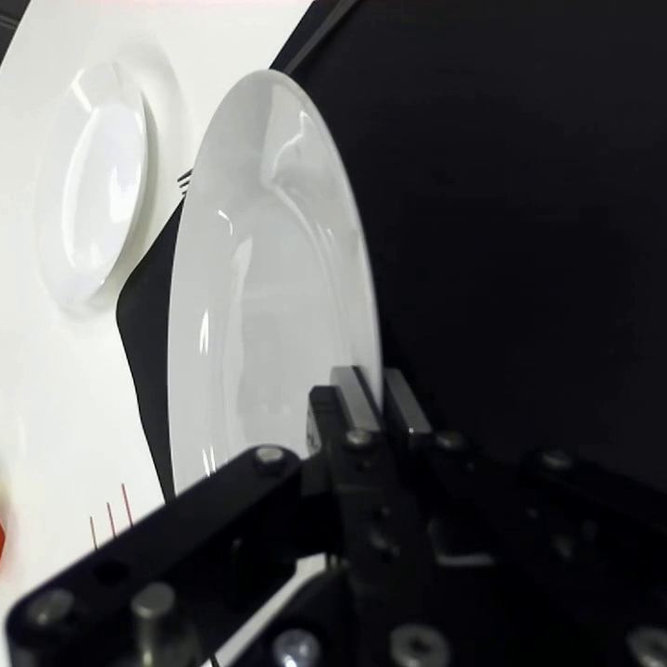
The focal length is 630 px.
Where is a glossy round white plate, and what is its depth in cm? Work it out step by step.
Pixel: (90, 183)
Edges: (68, 306), (111, 63)
Size in the image = √((111 - 68)² + (306 - 63)²) = 247 px
Physical size ≈ 18.7 cm
Depth = focal length · physical size / size in the image = 630 · 18.7 / 247 = 47.7 cm
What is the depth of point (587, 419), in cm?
20.3
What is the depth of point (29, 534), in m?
0.545
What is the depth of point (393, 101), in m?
0.278
